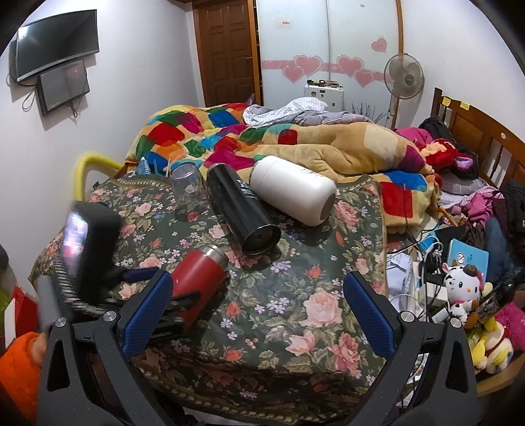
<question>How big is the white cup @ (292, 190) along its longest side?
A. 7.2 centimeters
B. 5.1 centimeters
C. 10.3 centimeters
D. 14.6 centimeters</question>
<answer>D</answer>
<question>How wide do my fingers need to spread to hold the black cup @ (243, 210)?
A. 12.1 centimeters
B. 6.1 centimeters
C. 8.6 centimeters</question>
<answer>B</answer>
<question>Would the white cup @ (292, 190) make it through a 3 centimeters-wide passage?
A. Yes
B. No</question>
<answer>B</answer>
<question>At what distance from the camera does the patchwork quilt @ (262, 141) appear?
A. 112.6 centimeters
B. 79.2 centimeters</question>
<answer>B</answer>
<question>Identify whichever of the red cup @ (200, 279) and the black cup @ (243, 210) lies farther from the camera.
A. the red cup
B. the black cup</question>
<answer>B</answer>
